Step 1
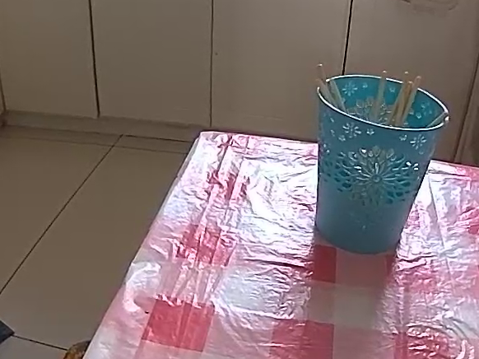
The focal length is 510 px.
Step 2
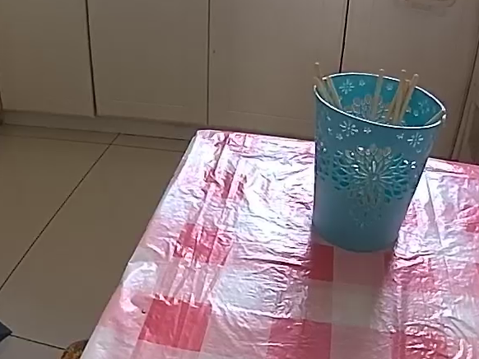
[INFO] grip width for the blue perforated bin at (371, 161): 111 millimetres
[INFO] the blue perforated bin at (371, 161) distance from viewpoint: 456 millimetres
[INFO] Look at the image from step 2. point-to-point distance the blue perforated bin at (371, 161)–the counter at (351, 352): 176 millimetres
